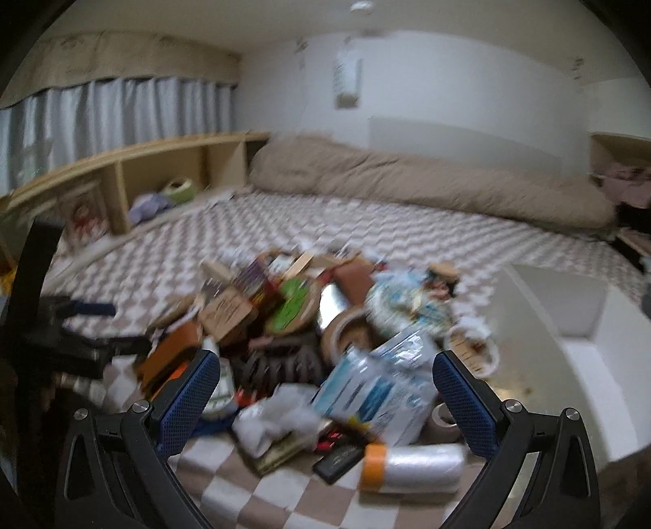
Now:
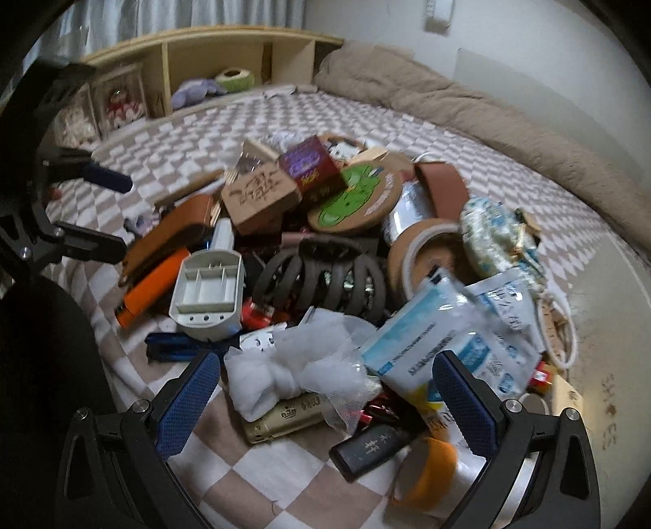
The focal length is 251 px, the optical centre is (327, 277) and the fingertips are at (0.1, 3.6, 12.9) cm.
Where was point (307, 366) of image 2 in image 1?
[283, 415]
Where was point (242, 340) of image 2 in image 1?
[241, 413]
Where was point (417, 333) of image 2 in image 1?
[342, 386]
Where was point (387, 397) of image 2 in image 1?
[338, 428]
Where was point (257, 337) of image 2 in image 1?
[250, 409]
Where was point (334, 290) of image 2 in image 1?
[289, 373]
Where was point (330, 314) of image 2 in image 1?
[289, 386]
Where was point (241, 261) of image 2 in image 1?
[228, 364]
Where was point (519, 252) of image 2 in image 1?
[416, 311]
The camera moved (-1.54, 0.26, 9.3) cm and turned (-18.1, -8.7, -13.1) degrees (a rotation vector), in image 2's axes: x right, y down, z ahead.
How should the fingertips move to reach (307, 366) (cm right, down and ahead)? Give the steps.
Match in image 1: (283, 415)
Lens distortion: too large to triangulate
Depth ≈ 11.6 cm
Right of the camera ≈ -1.0 cm
Down from the camera ≈ 4.3 cm
From the fingertips = (right, down, depth) - fingertips = (-1.0, 4.3, 11.6) - (0.1, 3.6, 12.9) = (-1.1, 0.7, -1.3) cm
Between the fingers? yes
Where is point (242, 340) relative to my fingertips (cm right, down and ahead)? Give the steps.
Match in image 1: (241, 413)
Lens distortion: too large to triangulate
Depth ≈ 13.5 cm
Right of the camera ≈ -4.9 cm
Down from the camera ≈ 3.6 cm
From the fingertips = (right, down, depth) - fingertips = (-4.9, 3.6, 13.5) - (0.1, 3.6, 12.9) = (-5.0, 0.0, 0.6) cm
Between the fingers? maybe
